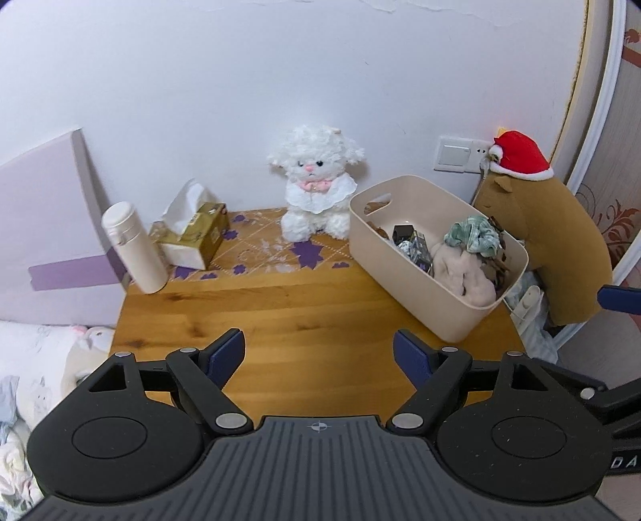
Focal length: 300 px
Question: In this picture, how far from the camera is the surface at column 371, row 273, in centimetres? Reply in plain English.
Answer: Close to 52.0 centimetres.

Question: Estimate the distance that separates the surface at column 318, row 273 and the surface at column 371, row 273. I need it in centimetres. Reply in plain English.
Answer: ~9.8 centimetres

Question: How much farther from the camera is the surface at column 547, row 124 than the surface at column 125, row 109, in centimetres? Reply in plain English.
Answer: 10.7 centimetres behind.

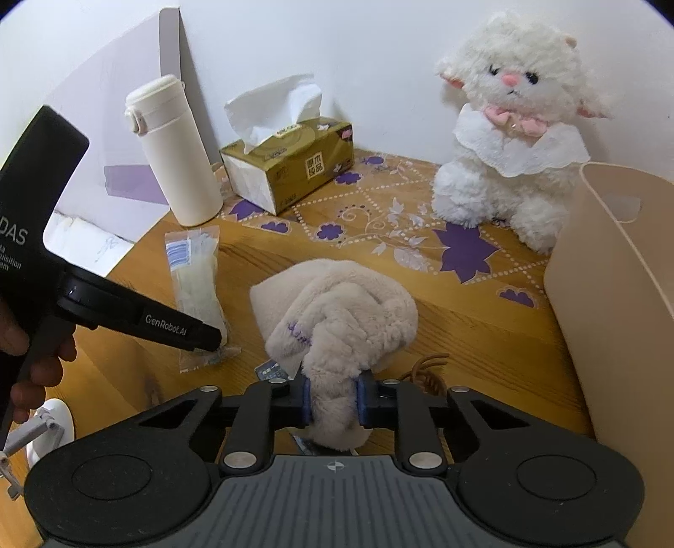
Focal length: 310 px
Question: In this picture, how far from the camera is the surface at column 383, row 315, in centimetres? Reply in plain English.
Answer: Close to 13.7 centimetres.

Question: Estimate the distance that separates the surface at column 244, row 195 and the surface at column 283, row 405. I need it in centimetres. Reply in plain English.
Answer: ~32.3 centimetres

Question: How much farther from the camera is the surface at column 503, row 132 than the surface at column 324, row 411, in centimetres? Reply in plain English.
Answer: 10.0 centimetres behind.

